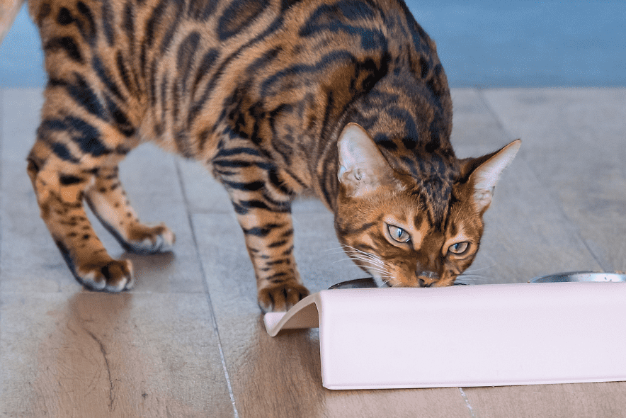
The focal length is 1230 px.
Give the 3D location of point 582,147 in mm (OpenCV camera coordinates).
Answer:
(714, -165, 3287)

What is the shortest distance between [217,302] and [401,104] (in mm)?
558

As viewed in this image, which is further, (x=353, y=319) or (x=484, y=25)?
(x=484, y=25)

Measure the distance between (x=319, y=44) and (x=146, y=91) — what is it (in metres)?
0.38

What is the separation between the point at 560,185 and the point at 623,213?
192 millimetres

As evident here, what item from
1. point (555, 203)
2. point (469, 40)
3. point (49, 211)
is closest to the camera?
point (49, 211)

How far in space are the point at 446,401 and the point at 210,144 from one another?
67cm

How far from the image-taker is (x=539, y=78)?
382 centimetres

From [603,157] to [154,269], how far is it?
1.30 meters

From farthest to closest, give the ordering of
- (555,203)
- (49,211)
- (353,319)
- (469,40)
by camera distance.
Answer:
(469,40)
(555,203)
(49,211)
(353,319)

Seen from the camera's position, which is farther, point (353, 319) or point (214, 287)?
point (214, 287)

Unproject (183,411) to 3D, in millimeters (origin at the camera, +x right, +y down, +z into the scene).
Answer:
(-214, 333, 2015)

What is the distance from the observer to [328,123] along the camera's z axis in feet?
7.17

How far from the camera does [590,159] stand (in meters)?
3.21

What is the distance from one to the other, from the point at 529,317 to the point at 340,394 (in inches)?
13.6

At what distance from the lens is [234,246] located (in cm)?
268

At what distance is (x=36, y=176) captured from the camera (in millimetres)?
2451

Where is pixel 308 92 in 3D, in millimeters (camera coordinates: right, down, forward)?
(-8, -210, 2216)

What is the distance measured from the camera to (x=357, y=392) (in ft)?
6.85

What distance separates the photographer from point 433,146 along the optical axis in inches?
85.3

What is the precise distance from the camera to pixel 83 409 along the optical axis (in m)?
2.00

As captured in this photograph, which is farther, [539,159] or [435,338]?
[539,159]

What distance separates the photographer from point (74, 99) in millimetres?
2349
